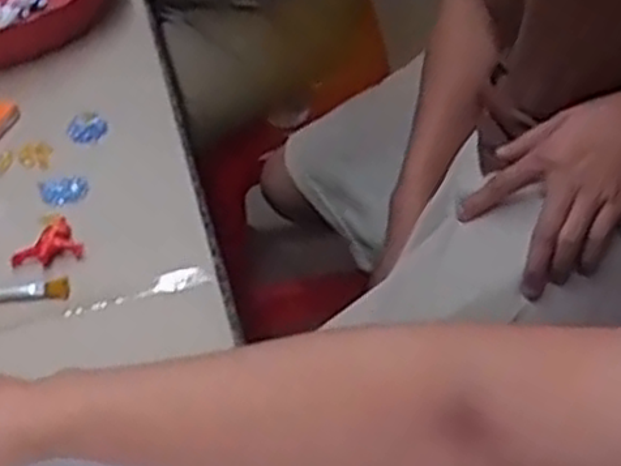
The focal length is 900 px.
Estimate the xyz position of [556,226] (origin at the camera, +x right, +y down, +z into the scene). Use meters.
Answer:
(0.181, -0.004, 0.673)

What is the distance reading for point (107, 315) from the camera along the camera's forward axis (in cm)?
55.7

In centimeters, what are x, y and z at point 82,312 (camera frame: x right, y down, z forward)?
(-14.2, 5.0, 55.7)

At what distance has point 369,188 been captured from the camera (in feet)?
3.40

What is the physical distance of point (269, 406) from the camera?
383 millimetres

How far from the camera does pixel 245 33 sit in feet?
3.79

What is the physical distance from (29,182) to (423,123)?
37.7 centimetres

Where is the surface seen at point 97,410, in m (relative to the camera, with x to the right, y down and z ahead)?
(-0.098, 0.081, 0.406)

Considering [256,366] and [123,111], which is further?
[123,111]

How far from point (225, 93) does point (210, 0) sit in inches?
4.71

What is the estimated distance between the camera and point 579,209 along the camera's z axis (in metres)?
0.67

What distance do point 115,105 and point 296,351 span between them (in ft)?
1.43

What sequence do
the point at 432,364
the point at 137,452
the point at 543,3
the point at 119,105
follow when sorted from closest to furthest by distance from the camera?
the point at 432,364, the point at 137,452, the point at 543,3, the point at 119,105

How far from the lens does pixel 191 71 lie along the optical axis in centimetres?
119.3

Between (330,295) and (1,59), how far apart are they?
0.61 metres

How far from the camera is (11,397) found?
1.358ft

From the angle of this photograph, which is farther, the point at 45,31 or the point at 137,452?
the point at 45,31

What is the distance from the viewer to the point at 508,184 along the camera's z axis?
72.5cm

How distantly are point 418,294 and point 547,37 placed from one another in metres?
0.23

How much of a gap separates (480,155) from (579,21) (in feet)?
0.62

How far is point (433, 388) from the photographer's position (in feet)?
1.15

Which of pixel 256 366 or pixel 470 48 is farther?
pixel 470 48

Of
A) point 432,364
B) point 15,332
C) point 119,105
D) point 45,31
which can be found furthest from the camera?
point 45,31
